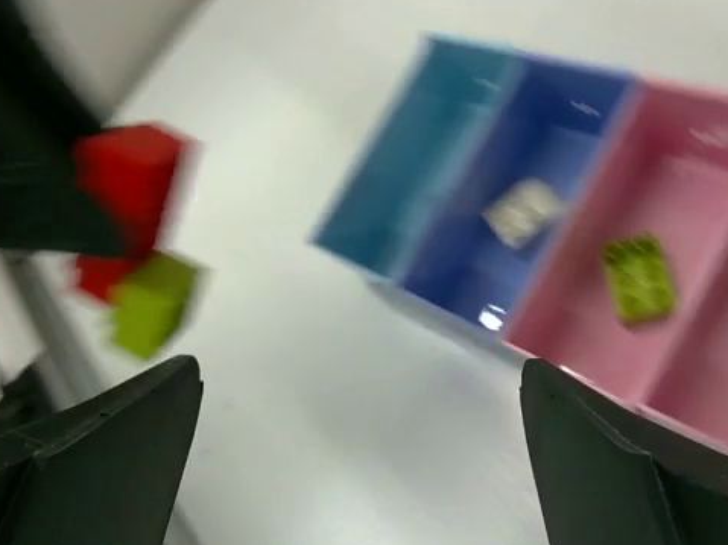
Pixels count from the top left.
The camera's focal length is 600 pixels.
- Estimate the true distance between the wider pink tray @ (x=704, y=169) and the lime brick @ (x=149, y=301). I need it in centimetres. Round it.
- 33 centimetres
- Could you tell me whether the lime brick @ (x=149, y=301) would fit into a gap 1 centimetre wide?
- no
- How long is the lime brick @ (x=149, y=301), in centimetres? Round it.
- 4 centimetres
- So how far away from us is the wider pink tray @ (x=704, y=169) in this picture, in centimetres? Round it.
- 37 centimetres
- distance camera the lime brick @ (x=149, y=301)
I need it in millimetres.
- 207 millimetres
